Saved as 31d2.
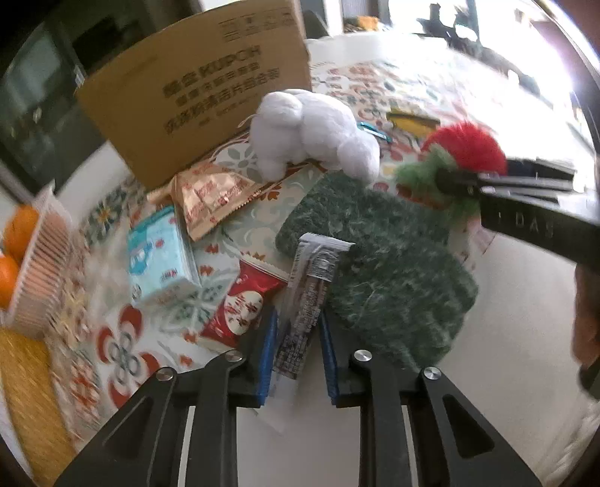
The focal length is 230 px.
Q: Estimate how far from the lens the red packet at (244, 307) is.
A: It's roughly 12.7 centimetres from the lens.
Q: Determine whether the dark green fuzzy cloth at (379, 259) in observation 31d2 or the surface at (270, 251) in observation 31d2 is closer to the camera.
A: Closer: the dark green fuzzy cloth at (379, 259) in observation 31d2
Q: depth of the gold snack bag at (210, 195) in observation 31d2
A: Its depth is about 16.3 centimetres.
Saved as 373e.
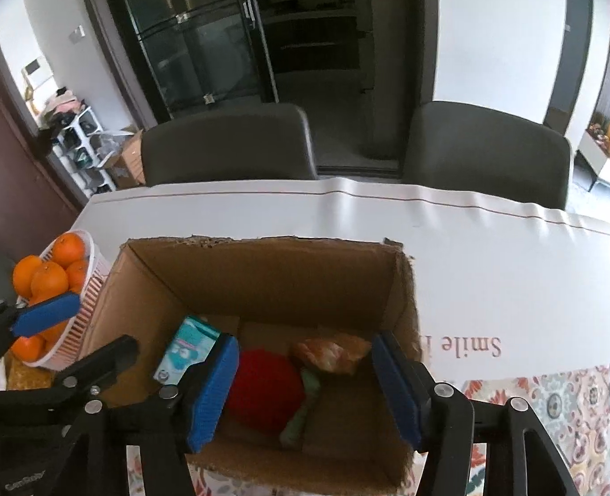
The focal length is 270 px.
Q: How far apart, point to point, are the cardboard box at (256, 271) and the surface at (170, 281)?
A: My estimate is 10.7 centimetres.
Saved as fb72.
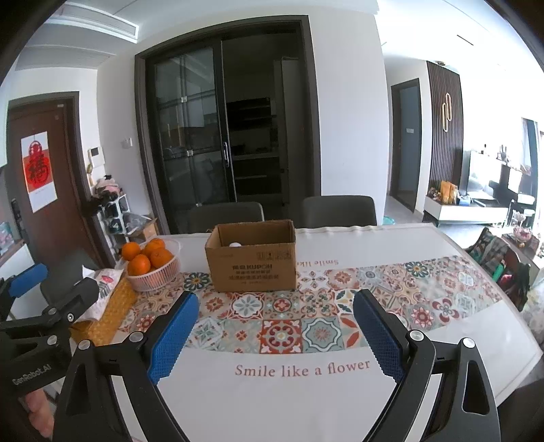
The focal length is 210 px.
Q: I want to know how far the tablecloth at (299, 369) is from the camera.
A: The tablecloth at (299, 369) sits about 35.8 centimetres away.
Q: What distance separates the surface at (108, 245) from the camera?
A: The depth is 173.2 centimetres.
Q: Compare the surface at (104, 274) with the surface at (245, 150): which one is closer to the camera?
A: The nearer one is the surface at (104, 274).
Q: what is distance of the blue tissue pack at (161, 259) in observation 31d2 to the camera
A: 14.0 centimetres.
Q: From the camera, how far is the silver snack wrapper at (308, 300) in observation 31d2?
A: Estimated at 10.8 centimetres.
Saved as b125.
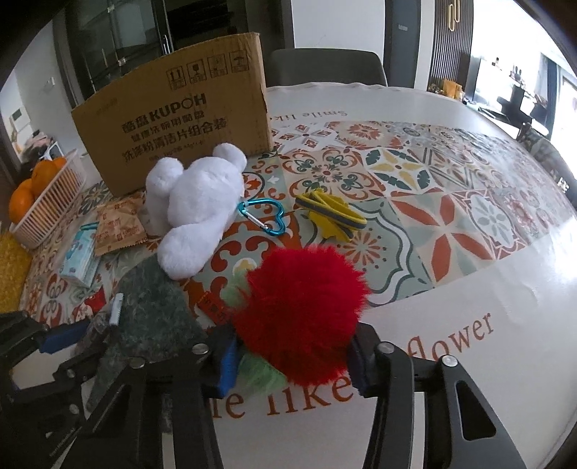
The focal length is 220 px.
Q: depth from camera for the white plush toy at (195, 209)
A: Approximately 14.8 centimetres.
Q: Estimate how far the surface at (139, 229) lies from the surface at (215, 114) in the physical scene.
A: It comes to 14.2 centimetres.
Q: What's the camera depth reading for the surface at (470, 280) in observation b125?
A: 14.3 centimetres.
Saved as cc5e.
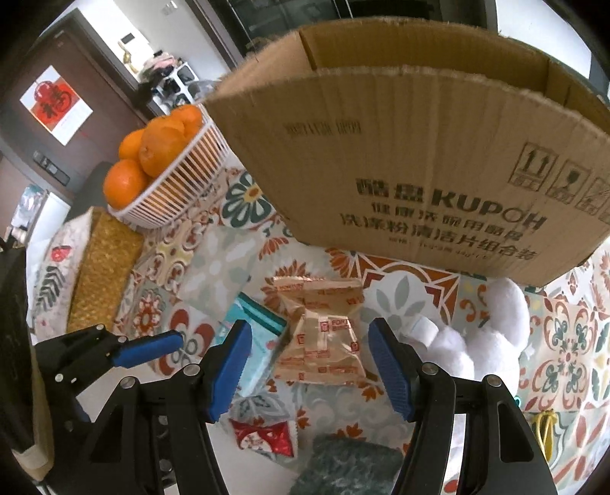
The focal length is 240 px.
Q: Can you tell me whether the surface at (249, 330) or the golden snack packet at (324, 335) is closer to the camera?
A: Pretty sure it's the surface at (249, 330).
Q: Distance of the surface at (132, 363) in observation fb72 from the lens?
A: Close to 5.4 centimetres.
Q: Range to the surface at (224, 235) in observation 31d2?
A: Roughly 17.5 centimetres from the viewpoint.
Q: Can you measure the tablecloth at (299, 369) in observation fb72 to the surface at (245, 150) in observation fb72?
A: Approximately 361.4 centimetres.
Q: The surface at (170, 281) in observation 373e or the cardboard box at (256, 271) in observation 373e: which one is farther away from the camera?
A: The surface at (170, 281) in observation 373e lies farther out.
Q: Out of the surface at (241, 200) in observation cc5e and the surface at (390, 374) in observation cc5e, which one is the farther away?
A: I'd go with the surface at (241, 200) in observation cc5e.
